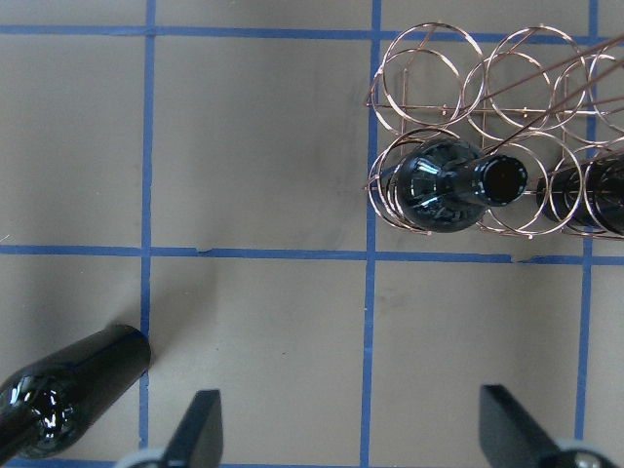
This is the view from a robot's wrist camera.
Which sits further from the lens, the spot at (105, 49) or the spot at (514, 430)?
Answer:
the spot at (105, 49)
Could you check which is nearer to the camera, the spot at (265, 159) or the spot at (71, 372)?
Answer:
the spot at (71, 372)
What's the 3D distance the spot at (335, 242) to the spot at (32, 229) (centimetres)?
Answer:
around 32.8 centimeters
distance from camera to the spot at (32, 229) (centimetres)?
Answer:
around 48.6 centimeters
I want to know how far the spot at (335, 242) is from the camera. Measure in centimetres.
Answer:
around 48.7 centimeters
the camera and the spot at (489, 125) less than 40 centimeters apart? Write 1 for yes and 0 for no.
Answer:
0
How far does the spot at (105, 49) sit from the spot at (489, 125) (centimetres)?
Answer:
around 42.0 centimeters
